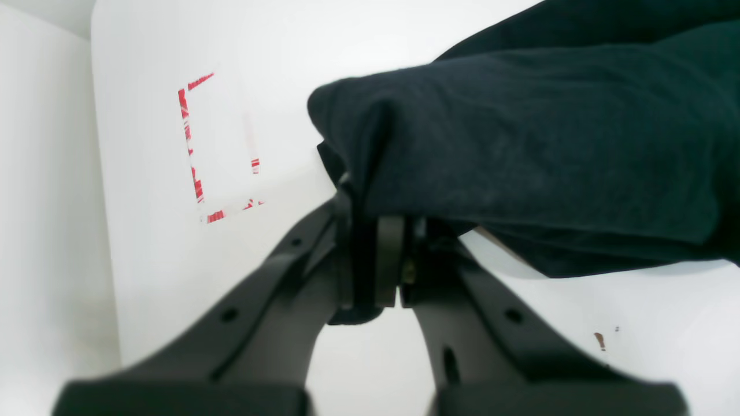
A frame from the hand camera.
distance camera to pixel x=676, y=218: 149 millimeters
depth of pixel x=110, y=98: 398 millimeters
pixel x=268, y=221 depth (from camera): 284 millimeters
farther from camera (pixel x=210, y=343 vs pixel x=492, y=246): pixel x=492, y=246
pixel x=404, y=319 depth from viewpoint: 231 millimeters
camera-to-pixel x=602, y=335 distance: 189 millimeters
pixel x=602, y=335 to pixel x=676, y=218 straight line: 83 millimeters
